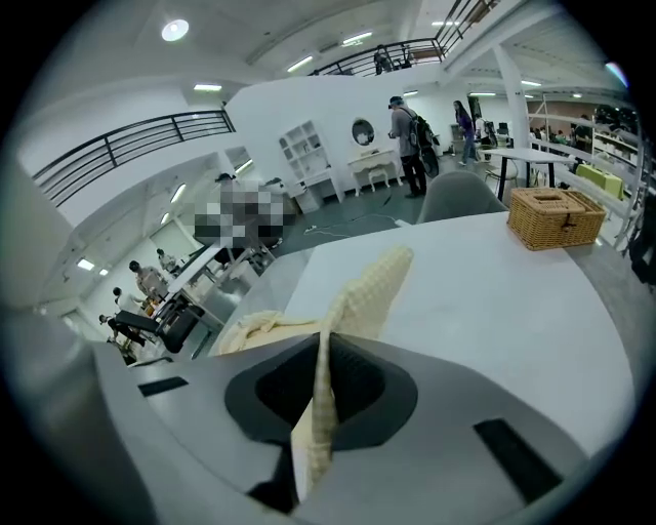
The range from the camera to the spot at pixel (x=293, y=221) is 3.52 meters.
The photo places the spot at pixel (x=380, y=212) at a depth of 2.23 meters.
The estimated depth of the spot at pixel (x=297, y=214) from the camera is 3.78 meters.
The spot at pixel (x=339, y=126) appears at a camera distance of 2.67 meters.
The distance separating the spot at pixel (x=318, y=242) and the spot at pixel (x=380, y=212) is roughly 1.05 meters.
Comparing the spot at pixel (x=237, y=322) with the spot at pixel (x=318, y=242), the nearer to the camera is the spot at pixel (x=237, y=322).
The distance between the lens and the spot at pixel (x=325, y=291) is 0.37 meters.
